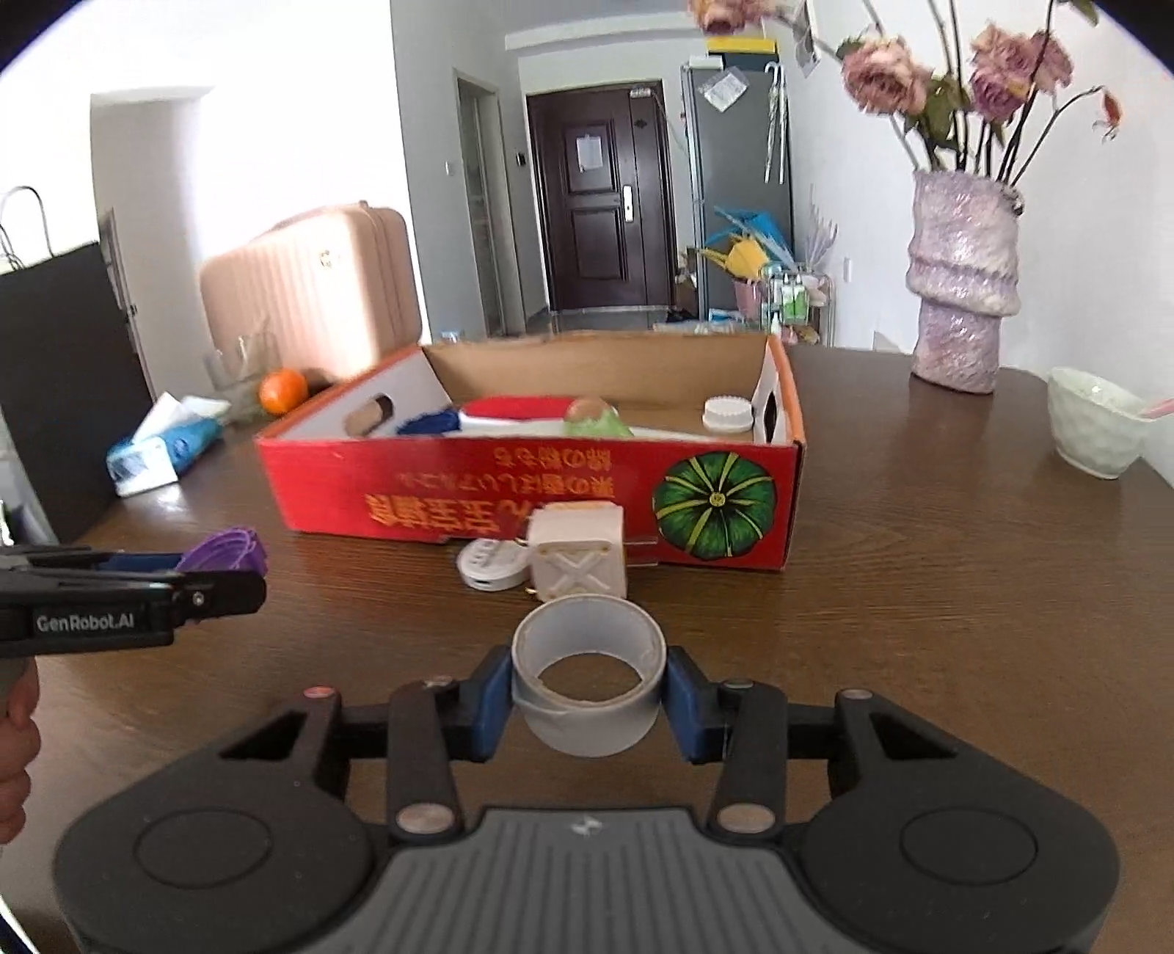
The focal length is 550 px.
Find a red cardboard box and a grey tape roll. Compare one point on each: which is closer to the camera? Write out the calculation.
Red cardboard box: pixel (703, 498), depth ≈ 25.4 cm
Grey tape roll: pixel (569, 627), depth ≈ 14.4 cm
Comparison: 14.4 < 25.4
Closer to the camera: grey tape roll
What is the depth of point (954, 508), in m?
0.300
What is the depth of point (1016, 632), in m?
0.206
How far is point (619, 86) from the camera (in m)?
3.491
